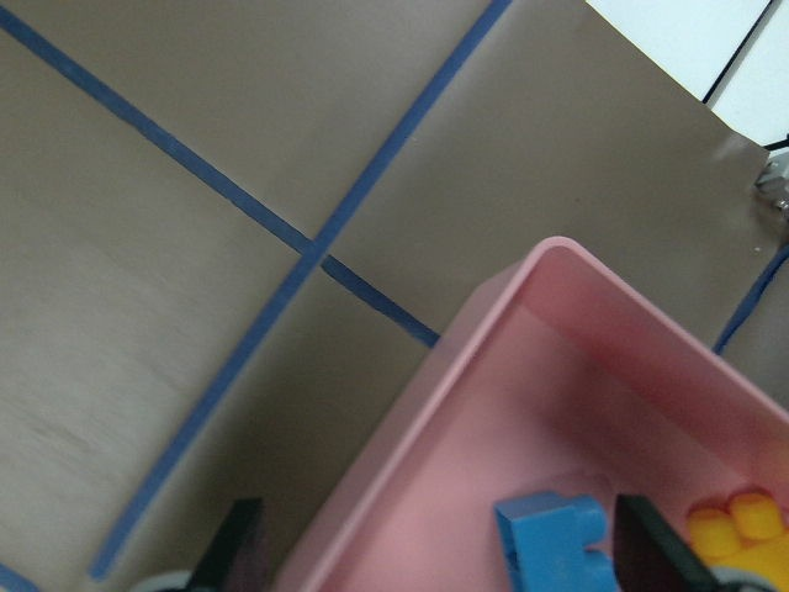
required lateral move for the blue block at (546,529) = right
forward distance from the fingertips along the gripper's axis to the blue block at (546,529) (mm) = 142
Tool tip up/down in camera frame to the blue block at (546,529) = down
